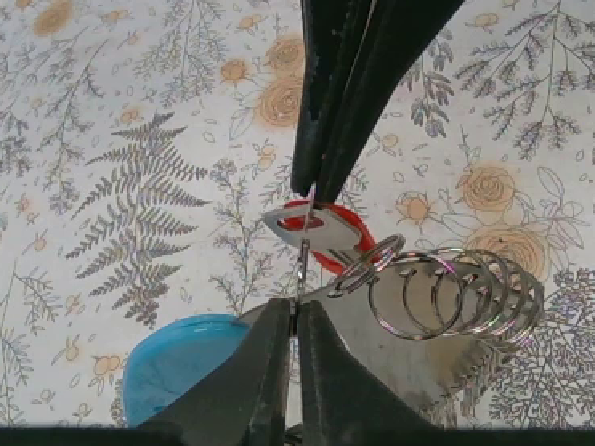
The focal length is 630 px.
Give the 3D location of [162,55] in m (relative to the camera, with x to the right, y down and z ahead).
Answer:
(-0.099, -0.123, 0.461)

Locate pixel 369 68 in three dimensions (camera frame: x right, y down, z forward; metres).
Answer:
(0.014, -0.029, 0.119)

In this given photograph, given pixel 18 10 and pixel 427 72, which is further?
pixel 18 10

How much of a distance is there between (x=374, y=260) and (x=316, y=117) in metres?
0.041

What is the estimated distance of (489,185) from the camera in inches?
12.67

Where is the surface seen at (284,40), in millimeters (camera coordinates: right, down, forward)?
(-9, -124, 426)

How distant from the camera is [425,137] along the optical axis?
349 millimetres

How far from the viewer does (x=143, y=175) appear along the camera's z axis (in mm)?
409

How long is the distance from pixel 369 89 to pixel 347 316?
0.060 meters

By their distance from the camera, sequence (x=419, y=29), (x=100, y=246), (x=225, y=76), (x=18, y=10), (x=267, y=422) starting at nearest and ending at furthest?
1. (x=267, y=422)
2. (x=419, y=29)
3. (x=100, y=246)
4. (x=225, y=76)
5. (x=18, y=10)

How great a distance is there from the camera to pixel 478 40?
37.0 centimetres

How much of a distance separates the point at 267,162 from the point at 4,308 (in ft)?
0.622

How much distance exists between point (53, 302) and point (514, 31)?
320mm

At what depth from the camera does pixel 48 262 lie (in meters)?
0.399

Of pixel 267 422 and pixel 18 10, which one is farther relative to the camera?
pixel 18 10

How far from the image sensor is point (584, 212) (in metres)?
0.298

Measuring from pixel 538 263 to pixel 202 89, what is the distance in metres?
0.251

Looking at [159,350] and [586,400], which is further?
[586,400]

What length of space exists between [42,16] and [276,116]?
27.7 cm

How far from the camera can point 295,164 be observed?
0.141m

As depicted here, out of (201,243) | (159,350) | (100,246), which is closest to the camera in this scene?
(159,350)

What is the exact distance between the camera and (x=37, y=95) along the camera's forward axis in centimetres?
48.9

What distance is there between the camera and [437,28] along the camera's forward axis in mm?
111
